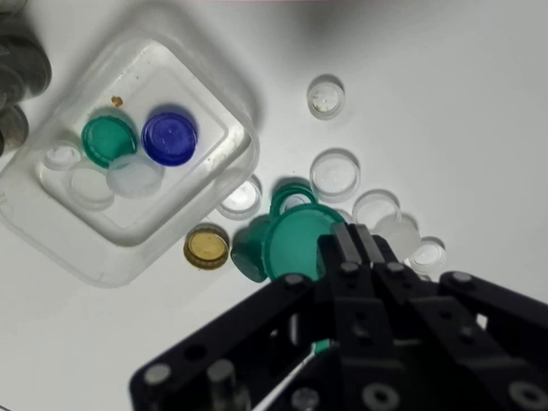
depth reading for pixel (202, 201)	33 cm.
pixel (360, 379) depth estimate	7 cm.
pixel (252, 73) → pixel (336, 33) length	6 cm.
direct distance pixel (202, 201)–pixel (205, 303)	11 cm.
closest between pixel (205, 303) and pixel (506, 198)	Pixel (506, 198).
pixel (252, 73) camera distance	28 cm.
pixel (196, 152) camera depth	31 cm.
